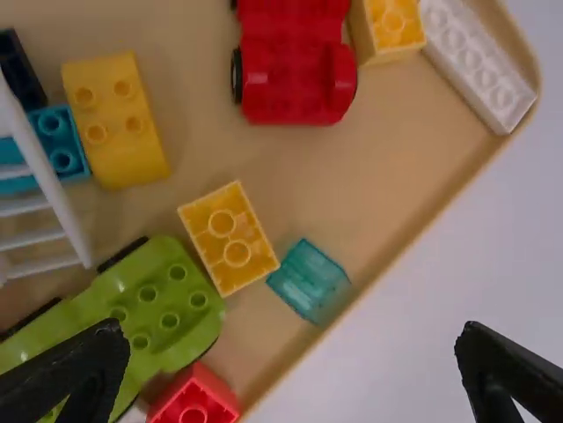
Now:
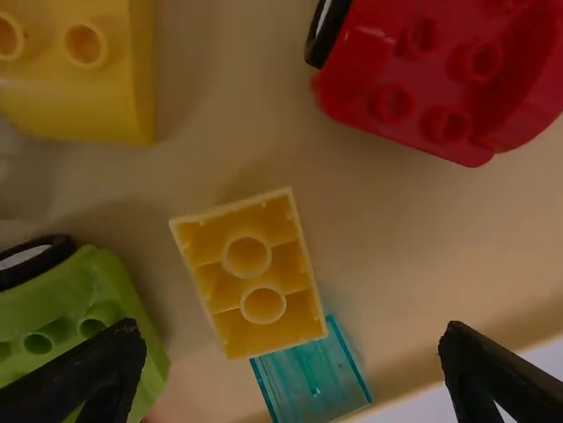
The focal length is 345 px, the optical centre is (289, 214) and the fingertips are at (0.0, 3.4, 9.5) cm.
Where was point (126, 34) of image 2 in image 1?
[148, 114]
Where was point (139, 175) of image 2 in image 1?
[168, 195]
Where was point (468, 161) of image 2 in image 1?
[330, 122]
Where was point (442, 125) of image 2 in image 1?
[309, 107]
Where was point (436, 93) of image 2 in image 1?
[300, 95]
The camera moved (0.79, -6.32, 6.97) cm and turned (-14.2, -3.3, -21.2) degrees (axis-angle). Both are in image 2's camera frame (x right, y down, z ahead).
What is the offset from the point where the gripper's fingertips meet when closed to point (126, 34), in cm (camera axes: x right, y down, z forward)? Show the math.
Match in image 1: (148, 114)
Lens distortion: small
Without the rotation = (148, 114) rotated by (14.2, 3.3, 21.2) degrees = (221, -31)
Parallax in x = 221 - 126 = 95 px
Pixels from centre = 221 - 289 = -68 px
Depth = (focal length · move right - pixels from centre · move ahead) / parallax = (345 · 0.79 - (-68) · 6.97) / 95 = (272.55 - (-473.96)) / 95 = 746.51 / 95 = 7.9 cm
Right of the camera = (x - centre x) · depth / focal length = (126 - 289) · 7.9 / 345 = -3.7 cm
Down from the camera = (y - centre y) · depth / focal length = (34 - 214) · 7.9 / 345 = -4.1 cm
From the fingertips = (right, down, depth) - fingertips = (-3.7, -4.1, 7.9) - (0.0, 3.4, 9.5) = (-3.7, -7.5, -1.6) cm
Between the fingers? no
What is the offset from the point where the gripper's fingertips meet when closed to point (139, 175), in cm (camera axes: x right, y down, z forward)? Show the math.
Match in image 1: (168, 195)
Lens distortion: small
Without the rotation = (168, 195) rotated by (14.2, 3.3, 21.2) degrees = (215, 68)
Parallax in y = 68 - 175 = -107 px
Pixels from centre = 68 - 214 = -146 px
Depth = (focal length · move down - pixels from centre · move ahead) / parallax = (345 · (-6.32) - (-146) · 6.97) / (-107) = (-2180.4 - (-1017.62)) / (-107) = -1162.78 / (-107) = 10.9 cm
Right of the camera = (x - centre x) · depth / focal length = (139 - 289) · 10.9 / 345 = -4.7 cm
Down from the camera = (y - centre y) · depth / focal length = (175 - 214) · 10.9 / 345 = -1.2 cm
From the fingertips = (right, down, depth) - fingertips = (-4.7, -1.2, 10.9) - (0.0, 3.4, 9.5) = (-4.7, -4.6, 1.4) cm
Between the fingers? no
